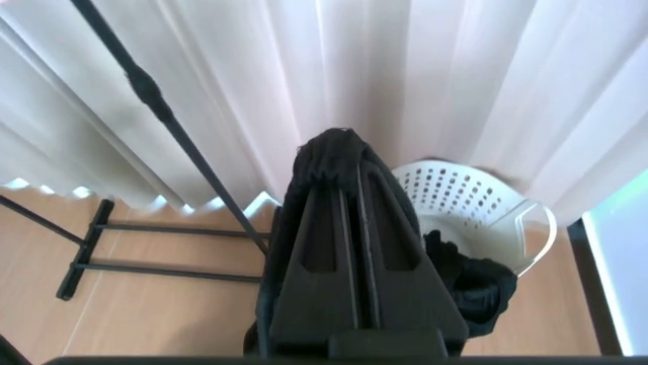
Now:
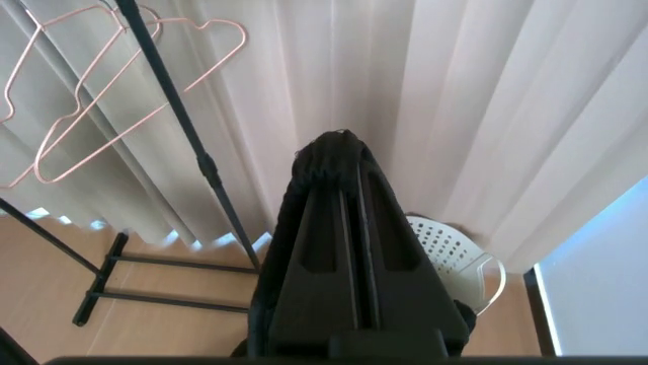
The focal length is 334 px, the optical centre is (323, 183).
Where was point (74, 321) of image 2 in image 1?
[58, 296]
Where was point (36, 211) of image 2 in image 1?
[16, 181]
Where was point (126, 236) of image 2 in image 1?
[111, 203]
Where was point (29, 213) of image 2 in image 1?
[9, 184]
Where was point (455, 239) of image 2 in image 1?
[486, 186]
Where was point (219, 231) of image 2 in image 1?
[210, 195]
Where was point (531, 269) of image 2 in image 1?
[578, 220]
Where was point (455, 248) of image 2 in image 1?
[485, 197]
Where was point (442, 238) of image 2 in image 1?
[470, 186]
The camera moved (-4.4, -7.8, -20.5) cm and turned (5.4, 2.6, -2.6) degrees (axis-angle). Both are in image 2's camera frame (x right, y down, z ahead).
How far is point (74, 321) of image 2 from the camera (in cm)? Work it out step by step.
Same point in image 1: (58, 296)
Lens distortion: small
Corrected for the turn = (58, 296) rotated by (-5.4, -2.6, 2.6) degrees = (16, 324)
Shift in x = 16 - 74 = -58 px
Pixels from centre = 16 - 323 = -307 px
Depth = (focal length * move right - pixels from centre * move ahead) / shift = (334 * (-4.4) - (-307) * (-20.5)) / (-58) = (-1469.6 - 6293.5) / (-58) = -7763.1 / (-58) = 133.8 cm
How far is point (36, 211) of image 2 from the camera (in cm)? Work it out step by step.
Same point in image 1: (16, 181)
Lens distortion: too large to triangulate
Estimated depth ~ 164.5 cm
